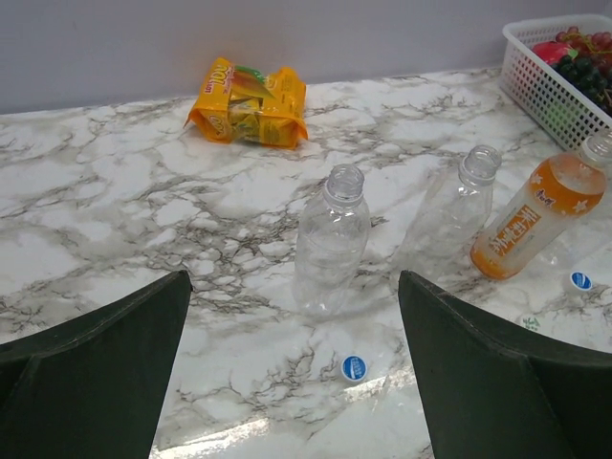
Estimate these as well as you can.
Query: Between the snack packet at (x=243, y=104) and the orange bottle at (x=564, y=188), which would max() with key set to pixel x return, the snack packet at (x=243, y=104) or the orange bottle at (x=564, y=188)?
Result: The orange bottle.
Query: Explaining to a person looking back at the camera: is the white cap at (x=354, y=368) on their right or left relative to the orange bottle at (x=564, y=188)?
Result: Right.
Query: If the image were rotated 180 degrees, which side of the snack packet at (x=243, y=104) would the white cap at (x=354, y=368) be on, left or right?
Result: Left.
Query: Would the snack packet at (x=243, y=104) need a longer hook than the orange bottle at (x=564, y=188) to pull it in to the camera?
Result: Yes.
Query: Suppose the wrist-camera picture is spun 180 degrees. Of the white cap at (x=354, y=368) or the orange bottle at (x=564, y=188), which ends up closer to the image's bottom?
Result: The orange bottle.
